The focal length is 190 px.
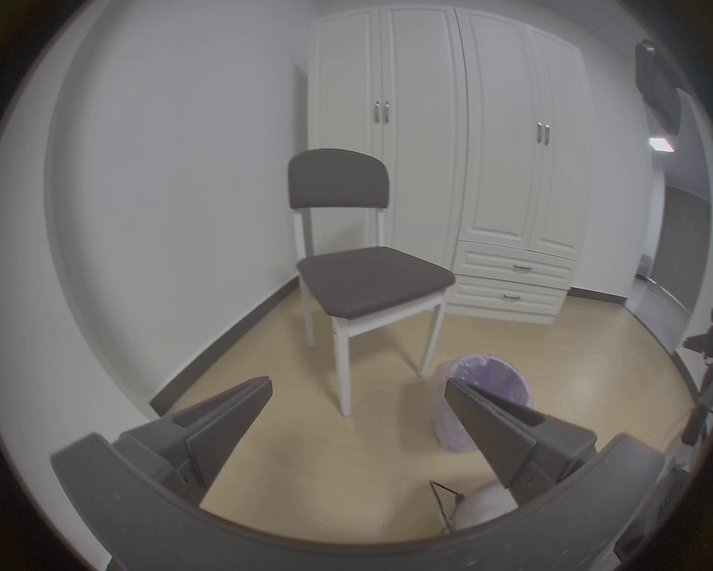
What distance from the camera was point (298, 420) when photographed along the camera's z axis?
1.768 ft

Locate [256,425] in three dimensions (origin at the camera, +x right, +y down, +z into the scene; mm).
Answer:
(-327, 460, 503)

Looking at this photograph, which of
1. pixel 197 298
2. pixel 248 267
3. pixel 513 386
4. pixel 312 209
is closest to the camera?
pixel 513 386

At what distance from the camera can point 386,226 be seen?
965mm

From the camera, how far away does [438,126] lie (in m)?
0.679

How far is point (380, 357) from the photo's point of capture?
0.808 m

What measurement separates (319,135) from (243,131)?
381 millimetres

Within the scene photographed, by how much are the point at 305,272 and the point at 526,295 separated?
1184 millimetres

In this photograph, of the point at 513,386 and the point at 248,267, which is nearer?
the point at 513,386

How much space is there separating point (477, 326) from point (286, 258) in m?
1.237

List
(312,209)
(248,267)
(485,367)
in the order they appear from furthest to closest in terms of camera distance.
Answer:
(312,209) > (248,267) > (485,367)

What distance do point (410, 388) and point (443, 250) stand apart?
68.0 cm

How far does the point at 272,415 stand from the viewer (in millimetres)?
546

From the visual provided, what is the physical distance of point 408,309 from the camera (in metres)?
0.477

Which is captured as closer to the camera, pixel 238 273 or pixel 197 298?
pixel 197 298

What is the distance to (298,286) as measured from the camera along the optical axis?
1394 millimetres

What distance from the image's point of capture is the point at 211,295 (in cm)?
69.7

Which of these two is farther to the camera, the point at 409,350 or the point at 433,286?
the point at 409,350

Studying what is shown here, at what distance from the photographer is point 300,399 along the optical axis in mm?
615

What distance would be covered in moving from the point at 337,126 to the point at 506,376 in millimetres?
1233

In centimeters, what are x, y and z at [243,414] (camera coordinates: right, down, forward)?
(-4.8, 5.5, 6.5)

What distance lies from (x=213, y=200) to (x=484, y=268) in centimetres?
131.4

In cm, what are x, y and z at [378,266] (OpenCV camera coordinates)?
(6.6, -5.8, 55.3)
